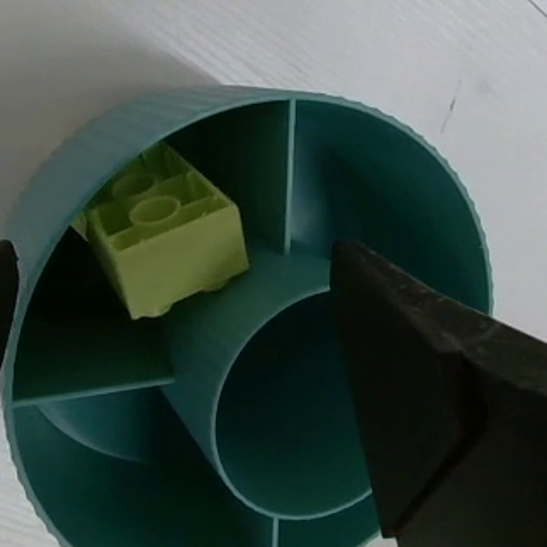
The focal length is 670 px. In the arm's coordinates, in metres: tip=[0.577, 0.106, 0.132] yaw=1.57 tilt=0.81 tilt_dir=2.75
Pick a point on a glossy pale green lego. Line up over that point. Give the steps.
Glossy pale green lego: at (165, 231)
Going straight down, the gripper lands at: (148, 240)
Offset right in the image ≈ 0.004 m
Offset up in the image ≈ 0.002 m
Image right, in the arm's axes = (cos(yaw), sin(yaw)) = (cos(1.57), sin(1.57)) = (0.001, 1.000)
Image up, in the arm's axes = (-sin(yaw), cos(yaw)) = (-1.000, 0.001)
Move = offset right * image right + offset up * image up = 0.004 * (0.001, 1.000) + 0.002 * (-1.000, 0.001) = (-0.002, 0.004) m
New position = tip + move = (0.577, 0.106) + (-0.002, 0.004) = (0.575, 0.110) m
Distance to move = sqrt((-0.002)^2 + 0.004^2) = 0.004 m
Already lined up (within 0.02 m)? 0.004 < 0.02, so yes
